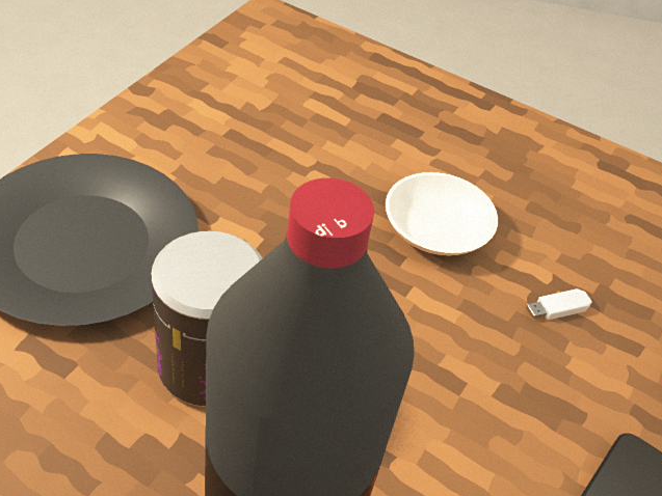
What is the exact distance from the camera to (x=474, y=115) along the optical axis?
852 millimetres

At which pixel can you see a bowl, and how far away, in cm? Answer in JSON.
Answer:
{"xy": [441, 214], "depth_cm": 74.4}

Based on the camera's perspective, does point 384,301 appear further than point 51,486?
No

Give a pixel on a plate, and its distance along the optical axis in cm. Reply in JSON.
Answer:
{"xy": [72, 238], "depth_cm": 67.6}

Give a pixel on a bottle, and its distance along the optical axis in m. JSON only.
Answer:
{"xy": [306, 363], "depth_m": 0.314}

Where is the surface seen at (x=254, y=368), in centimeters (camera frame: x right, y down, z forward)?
(-3.0, 4.7, 32.2)

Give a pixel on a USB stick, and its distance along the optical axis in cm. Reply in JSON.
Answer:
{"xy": [559, 304], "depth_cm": 68.1}

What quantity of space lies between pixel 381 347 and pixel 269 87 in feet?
1.851

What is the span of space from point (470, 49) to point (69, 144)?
6.036 feet

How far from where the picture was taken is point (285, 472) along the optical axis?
1.149 ft

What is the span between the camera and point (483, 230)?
72.3 centimetres

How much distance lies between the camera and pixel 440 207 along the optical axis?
29.52 inches

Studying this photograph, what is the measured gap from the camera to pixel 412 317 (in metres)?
0.667

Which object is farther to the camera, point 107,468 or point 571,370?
point 571,370

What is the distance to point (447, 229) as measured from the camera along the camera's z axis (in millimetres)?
731

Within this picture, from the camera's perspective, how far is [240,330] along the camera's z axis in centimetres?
32.6

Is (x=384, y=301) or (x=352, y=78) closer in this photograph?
(x=384, y=301)

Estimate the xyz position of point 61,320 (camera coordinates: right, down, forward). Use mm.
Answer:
(-198, 53, 606)

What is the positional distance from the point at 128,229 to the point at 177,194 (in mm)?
52

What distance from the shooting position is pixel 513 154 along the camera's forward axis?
0.818 metres

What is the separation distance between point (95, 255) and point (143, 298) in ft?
0.224
